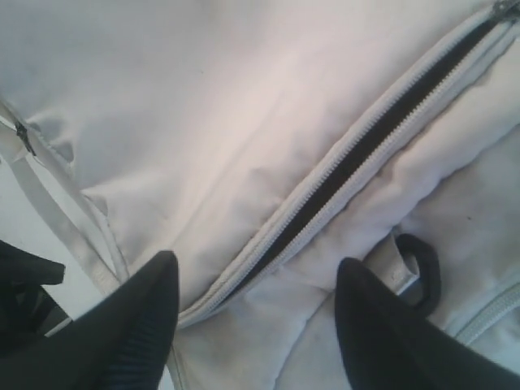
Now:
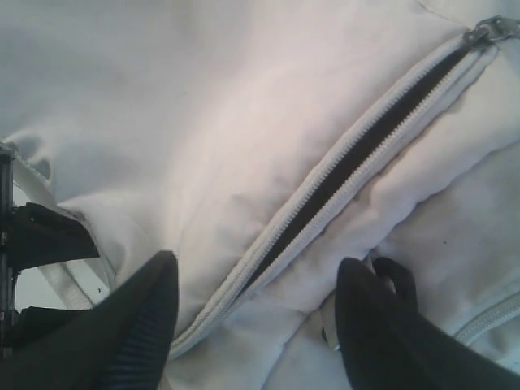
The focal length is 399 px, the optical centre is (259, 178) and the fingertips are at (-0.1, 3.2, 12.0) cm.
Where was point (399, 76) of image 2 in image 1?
[426, 48]
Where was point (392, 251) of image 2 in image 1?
[415, 227]
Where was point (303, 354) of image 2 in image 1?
[325, 331]
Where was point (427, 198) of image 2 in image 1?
[452, 173]
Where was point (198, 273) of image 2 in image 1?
[213, 244]
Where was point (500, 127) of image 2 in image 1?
out of view
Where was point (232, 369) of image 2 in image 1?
[254, 342]
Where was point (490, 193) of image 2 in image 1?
[516, 168]
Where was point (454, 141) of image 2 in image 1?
[481, 115]
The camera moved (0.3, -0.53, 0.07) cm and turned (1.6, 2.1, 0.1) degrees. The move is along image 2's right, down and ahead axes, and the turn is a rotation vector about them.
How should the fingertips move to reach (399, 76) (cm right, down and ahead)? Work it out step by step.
Same point in image 1: (426, 48)
Lens distortion: small
With the camera's turn undone = (426, 48) rotated by (-1.6, -2.1, -0.1) degrees = (408, 62)
Shift in y = 62 − 76 = -14 px
Pixels from centre = 62 − 178 = -116 px
Depth = (focal length × move down − pixels from centre × move ahead) ÷ shift = (399 × (-0.53) − (-116) × 0.07) ÷ (-14) = (-211.47 − (-8.12)) ÷ (-14) = -203.35 ÷ (-14) = 14.5 cm
Right of the camera = (x − centre x) × depth ÷ focal length = (399 − 259) × 14.5 ÷ 399 = 5.1 cm
Down from the camera = (y − centre y) × depth ÷ focal length = (76 − 178) × 14.5 ÷ 399 = -3.7 cm
Offset = (right, down, depth) − fingertips = (5.1, -3.7, 14.5) − (-0.1, 3.2, 12.0) = (5.2, -6.9, 2.5) cm
Would closing now pinch that exact spot? no
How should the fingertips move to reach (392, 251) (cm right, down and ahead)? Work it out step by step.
Same point in image 1: (415, 227)
Lens distortion: small
With the camera's turn undone = (415, 227) rotated by (-1.6, -2.1, -0.1) degrees = (399, 237)
Shift in y = 237 − 251 = -14 px
Pixels from centre = 237 − 178 = 59 px
Depth = (focal length × move down − pixels from centre × move ahead) ÷ shift = (399 × (-0.53) − 59 × 0.07) ÷ (-14) = (-211.47 − 4.13) ÷ (-14) = -215.6 ÷ (-14) = 15.4 cm
Right of the camera = (x − centre x) × depth ÷ focal length = (392 − 259) × 15.4 ÷ 399 = 5.1 cm
Down from the camera = (y − centre y) × depth ÷ focal length = (251 − 178) × 15.4 ÷ 399 = 2.8 cm
Offset = (right, down, depth) − fingertips = (5.1, 2.8, 15.4) − (-0.1, 3.2, 12.0) = (5.2, -0.4, 3.4) cm
Would closing now pinch that exact spot? no
